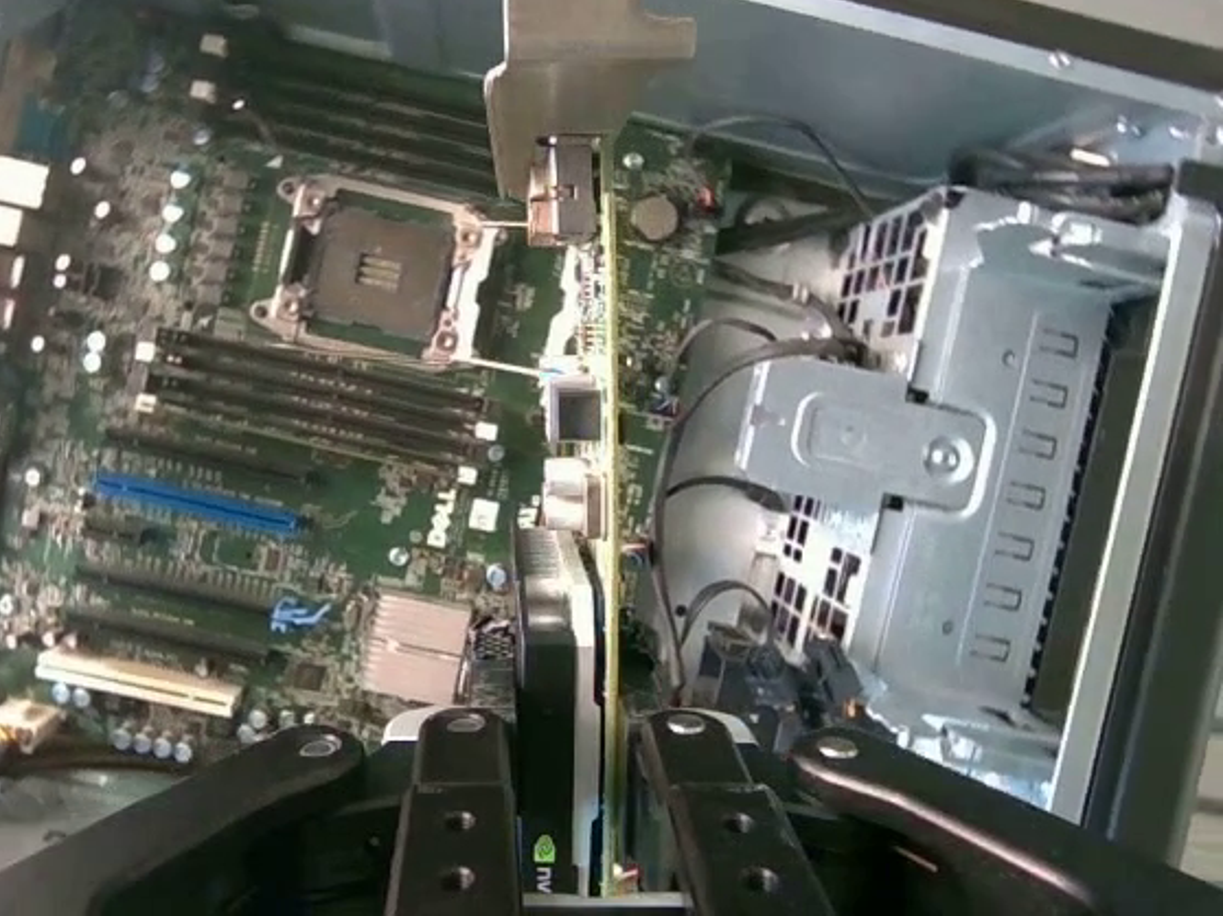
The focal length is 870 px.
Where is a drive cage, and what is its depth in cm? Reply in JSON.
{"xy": [958, 454], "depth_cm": 31.0}
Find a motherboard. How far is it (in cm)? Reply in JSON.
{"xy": [257, 371], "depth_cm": 37.6}
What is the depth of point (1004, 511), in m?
0.31
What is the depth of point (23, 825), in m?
0.32
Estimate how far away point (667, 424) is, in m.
0.38
